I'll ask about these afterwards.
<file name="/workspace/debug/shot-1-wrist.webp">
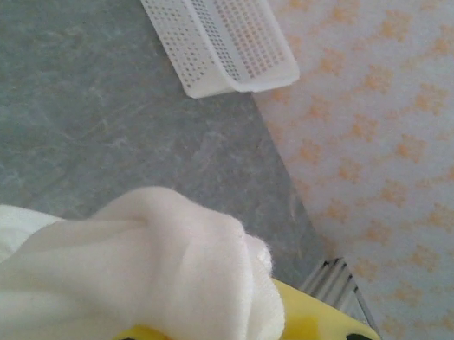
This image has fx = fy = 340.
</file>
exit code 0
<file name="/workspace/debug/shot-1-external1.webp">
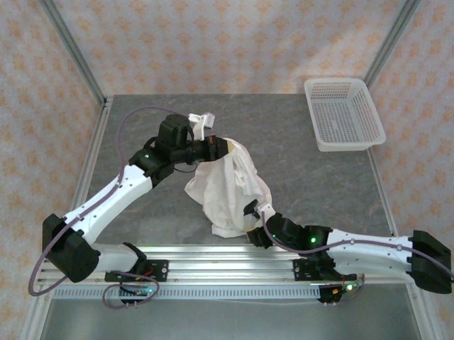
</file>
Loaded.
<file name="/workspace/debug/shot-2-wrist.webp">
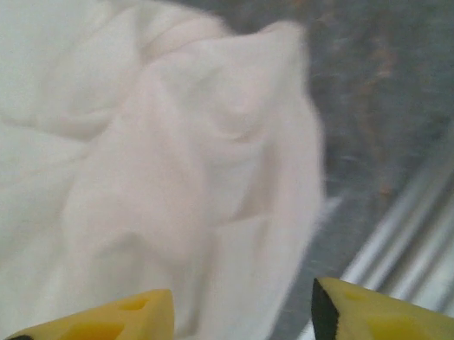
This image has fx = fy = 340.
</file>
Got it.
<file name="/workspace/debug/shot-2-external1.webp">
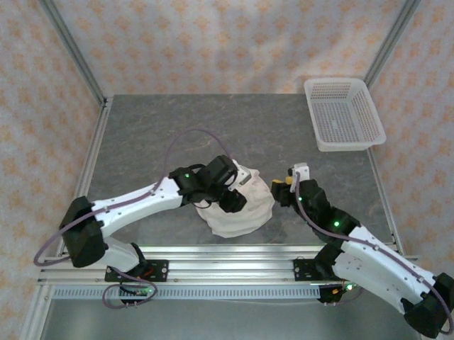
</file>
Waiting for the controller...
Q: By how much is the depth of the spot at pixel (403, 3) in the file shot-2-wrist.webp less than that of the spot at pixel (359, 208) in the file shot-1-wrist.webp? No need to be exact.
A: 41 centimetres
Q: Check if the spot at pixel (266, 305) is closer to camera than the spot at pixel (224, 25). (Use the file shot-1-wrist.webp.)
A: yes
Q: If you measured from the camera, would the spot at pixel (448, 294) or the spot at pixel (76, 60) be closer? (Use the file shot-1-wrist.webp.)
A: the spot at pixel (76, 60)
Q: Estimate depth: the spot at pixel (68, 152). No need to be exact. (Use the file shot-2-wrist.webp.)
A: 15 centimetres
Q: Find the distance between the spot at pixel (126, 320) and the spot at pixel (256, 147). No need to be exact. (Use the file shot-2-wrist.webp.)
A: 12 centimetres
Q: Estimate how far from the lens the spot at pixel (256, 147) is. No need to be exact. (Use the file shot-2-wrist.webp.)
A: 18 centimetres
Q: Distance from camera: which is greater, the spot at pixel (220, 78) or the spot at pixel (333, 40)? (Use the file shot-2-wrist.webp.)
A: the spot at pixel (333, 40)
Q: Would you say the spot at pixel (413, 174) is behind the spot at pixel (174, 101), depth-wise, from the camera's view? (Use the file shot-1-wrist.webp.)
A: yes
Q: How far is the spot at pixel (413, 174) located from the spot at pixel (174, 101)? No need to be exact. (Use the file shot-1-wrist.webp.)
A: 46 centimetres
